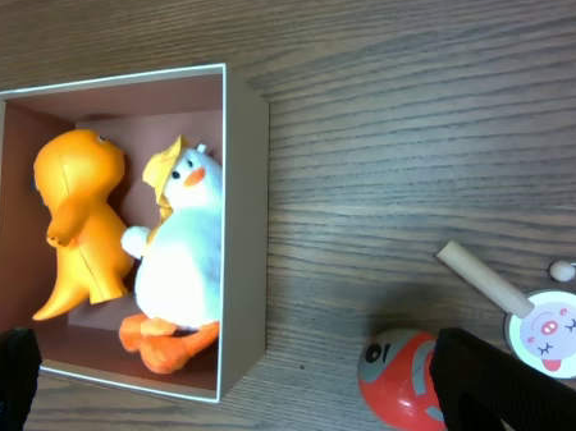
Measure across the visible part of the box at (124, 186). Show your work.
Real size ≈ 19.5 cm
Edge pixels: (118, 385), (128, 74)
Apparent size = √((128 − 118)² + (385 − 74)²) = 311 px
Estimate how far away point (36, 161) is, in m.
0.324
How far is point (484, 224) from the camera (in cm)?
26.4
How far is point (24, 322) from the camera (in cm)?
33.3
